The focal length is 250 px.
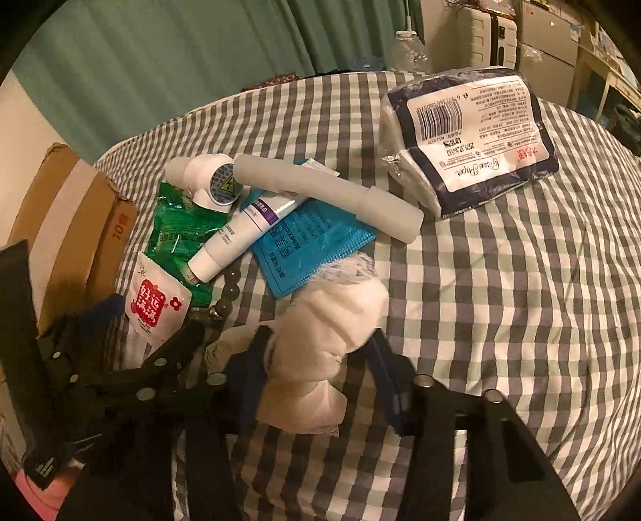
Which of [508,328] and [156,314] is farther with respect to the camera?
[156,314]

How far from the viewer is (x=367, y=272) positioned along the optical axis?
0.087 meters

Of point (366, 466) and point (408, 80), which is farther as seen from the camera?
point (408, 80)

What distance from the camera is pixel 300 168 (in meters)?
0.131

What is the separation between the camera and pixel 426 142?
11.3cm

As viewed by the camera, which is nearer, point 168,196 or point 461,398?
point 461,398

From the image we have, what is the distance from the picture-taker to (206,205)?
155 millimetres

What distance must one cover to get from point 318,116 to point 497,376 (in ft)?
0.725

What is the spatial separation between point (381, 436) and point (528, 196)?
0.542 ft

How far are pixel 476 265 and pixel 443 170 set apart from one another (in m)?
0.053

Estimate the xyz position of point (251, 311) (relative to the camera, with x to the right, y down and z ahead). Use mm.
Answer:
(-41, 26, 138)

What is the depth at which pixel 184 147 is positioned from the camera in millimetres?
235

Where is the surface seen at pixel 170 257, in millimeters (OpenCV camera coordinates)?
(-97, -6, 137)

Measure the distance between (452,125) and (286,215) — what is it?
0.111 metres

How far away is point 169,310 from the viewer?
138mm

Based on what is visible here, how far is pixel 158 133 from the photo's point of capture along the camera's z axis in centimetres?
25.9

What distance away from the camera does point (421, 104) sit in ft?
0.319

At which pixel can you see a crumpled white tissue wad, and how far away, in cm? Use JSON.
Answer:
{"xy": [329, 321], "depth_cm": 8.2}
